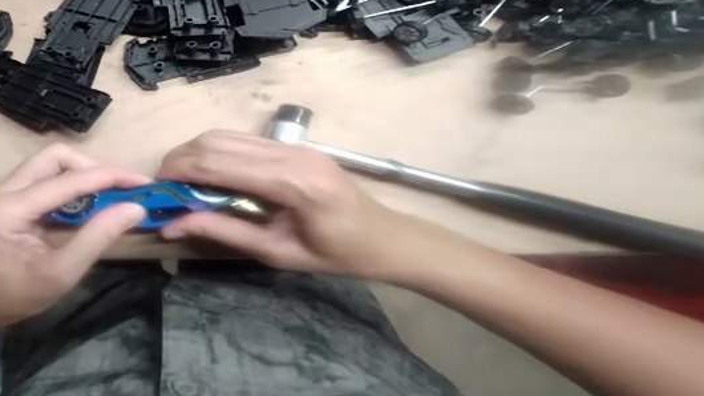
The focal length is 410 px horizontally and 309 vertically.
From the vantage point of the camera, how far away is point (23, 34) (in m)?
0.238

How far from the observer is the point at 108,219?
0.676 feet

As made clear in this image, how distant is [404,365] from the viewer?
0.395m

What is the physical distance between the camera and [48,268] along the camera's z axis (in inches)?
7.22

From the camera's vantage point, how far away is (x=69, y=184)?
185mm

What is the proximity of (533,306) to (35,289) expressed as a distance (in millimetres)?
235

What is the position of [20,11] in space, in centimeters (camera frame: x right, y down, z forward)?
(-23.4, -18.8, 23.6)

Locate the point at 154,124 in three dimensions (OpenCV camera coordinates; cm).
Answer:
(-12.1, -5.9, 27.7)

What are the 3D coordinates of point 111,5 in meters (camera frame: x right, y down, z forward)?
(-0.151, -0.183, 0.249)

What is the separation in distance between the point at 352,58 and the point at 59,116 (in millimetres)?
222

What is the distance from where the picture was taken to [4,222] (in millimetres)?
166

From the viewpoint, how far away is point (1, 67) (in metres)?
0.224

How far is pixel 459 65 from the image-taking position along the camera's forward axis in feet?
1.180

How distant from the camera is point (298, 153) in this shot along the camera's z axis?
23.2 cm
